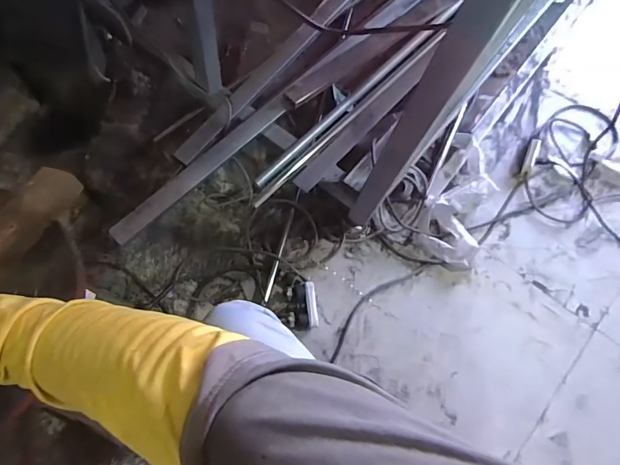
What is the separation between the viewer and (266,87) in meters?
1.144

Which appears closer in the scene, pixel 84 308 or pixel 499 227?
pixel 84 308

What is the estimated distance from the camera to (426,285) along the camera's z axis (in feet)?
3.855

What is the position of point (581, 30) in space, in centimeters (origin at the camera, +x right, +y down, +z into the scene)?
(92.8, -71.3, 160.2)

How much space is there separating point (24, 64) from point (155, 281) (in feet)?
2.159

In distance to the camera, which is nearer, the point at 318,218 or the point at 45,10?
the point at 45,10

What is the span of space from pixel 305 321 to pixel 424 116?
0.594 m

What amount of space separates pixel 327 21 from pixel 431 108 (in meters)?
0.779

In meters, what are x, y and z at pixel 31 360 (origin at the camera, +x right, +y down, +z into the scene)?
(-0.208, 0.096, 0.280)

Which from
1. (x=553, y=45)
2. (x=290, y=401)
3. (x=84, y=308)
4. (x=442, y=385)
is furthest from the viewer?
(x=553, y=45)

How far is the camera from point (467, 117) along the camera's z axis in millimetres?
1382

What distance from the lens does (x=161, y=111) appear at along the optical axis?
131.4cm

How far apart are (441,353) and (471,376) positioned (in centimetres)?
8.9

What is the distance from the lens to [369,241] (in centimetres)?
120.2

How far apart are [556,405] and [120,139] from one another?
1.373 metres

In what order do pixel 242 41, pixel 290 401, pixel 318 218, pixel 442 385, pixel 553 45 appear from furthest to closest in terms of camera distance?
pixel 553 45, pixel 242 41, pixel 318 218, pixel 442 385, pixel 290 401

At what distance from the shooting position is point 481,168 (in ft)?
4.237

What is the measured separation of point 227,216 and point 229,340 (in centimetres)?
92.8

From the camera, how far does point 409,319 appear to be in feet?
3.714

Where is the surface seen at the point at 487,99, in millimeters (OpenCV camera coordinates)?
(561, -436, 1441)

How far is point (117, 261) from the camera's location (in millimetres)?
1079

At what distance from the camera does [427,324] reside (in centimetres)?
113.9
